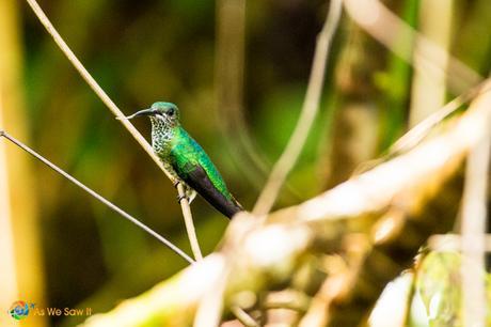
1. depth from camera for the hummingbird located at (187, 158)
around 90.0 cm
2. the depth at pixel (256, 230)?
around 63.4 cm
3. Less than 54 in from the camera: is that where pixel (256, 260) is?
yes
